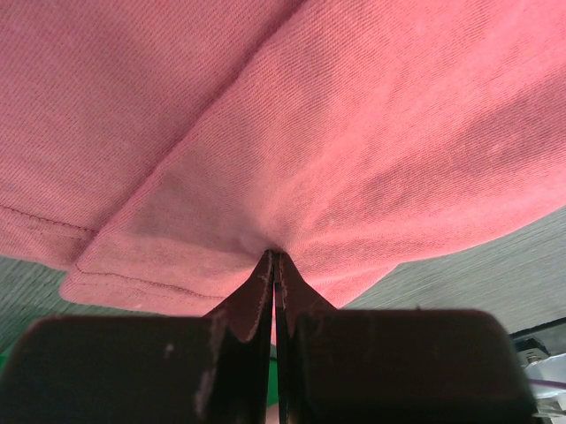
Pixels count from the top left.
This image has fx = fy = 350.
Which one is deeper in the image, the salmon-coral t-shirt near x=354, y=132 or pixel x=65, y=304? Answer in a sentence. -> From the camera's viewpoint, the farther of pixel x=65, y=304 and the salmon-coral t-shirt near x=354, y=132 is pixel x=65, y=304.
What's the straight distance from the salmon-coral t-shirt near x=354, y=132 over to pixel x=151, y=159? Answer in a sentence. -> The 3D distance between the salmon-coral t-shirt near x=354, y=132 and pixel x=151, y=159 comes to 6.0 centimetres.
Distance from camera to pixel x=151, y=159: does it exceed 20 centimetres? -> No.
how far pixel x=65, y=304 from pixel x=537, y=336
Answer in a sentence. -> The actual distance between pixel x=65, y=304 and pixel x=537, y=336 is close to 37.8 centimetres.
